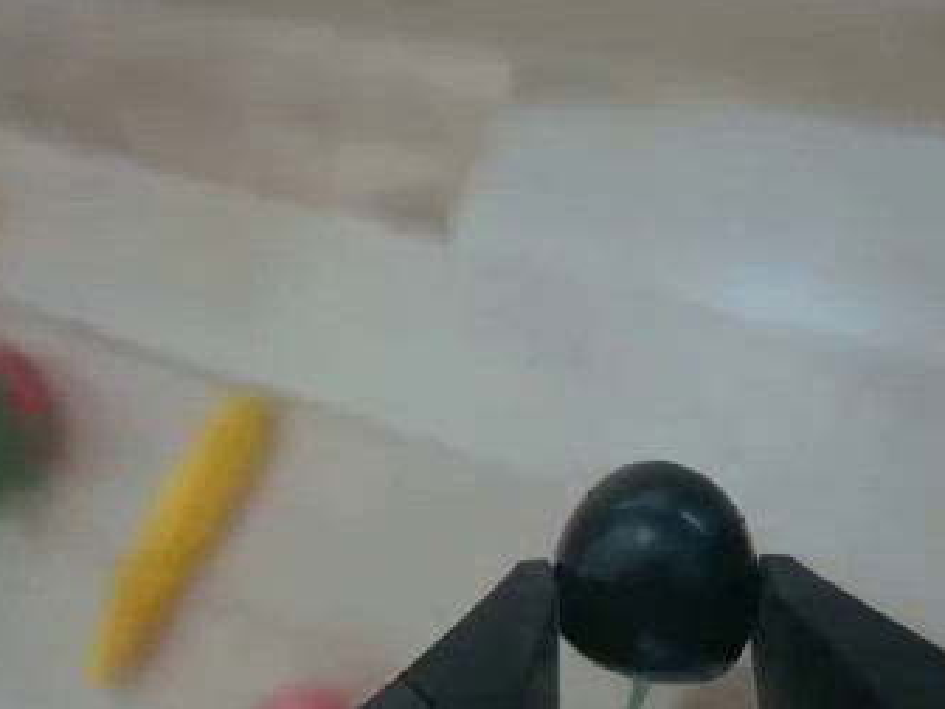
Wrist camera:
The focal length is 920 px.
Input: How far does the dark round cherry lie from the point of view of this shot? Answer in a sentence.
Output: It's about 0.101 meters away.
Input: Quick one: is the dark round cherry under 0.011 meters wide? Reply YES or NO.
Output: NO
